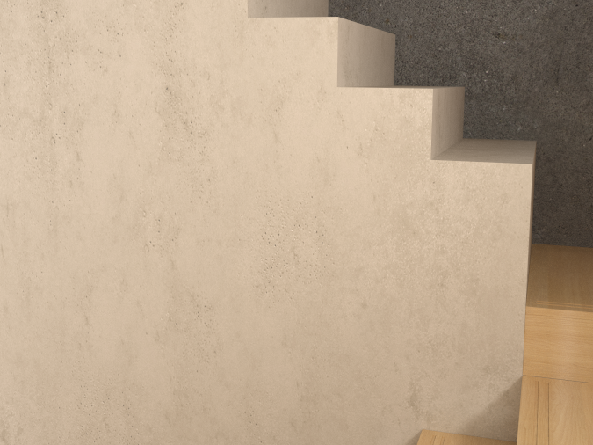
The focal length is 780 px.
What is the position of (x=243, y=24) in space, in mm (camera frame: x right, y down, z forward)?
(-141, -530, 2061)

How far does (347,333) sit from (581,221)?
103 centimetres

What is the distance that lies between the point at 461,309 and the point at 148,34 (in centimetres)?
113

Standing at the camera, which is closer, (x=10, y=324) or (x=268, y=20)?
(x=268, y=20)

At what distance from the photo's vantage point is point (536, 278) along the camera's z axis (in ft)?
7.34

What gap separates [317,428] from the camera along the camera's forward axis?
7.21 feet

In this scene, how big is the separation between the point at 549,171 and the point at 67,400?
5.71ft

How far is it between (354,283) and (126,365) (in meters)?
0.76

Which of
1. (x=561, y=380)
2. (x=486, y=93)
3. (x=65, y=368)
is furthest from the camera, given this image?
(x=486, y=93)

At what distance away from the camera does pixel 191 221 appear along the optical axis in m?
2.21

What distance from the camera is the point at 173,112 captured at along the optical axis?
2.17 metres

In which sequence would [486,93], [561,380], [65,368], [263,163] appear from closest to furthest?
[561,380], [263,163], [65,368], [486,93]

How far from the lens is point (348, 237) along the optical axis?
6.80 ft

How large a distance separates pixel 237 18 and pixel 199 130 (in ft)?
1.07

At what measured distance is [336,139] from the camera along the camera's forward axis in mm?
2039

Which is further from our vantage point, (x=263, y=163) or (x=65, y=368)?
(x=65, y=368)

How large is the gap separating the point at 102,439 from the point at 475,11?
1844 mm

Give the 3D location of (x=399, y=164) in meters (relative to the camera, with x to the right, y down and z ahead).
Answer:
(0.27, -0.15, 2.00)

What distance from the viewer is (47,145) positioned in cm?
231

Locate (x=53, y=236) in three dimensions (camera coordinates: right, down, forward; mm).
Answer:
(-728, 40, 2357)

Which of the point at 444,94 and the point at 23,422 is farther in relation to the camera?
the point at 23,422

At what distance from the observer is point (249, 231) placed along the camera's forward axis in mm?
2158

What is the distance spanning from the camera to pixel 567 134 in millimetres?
2610
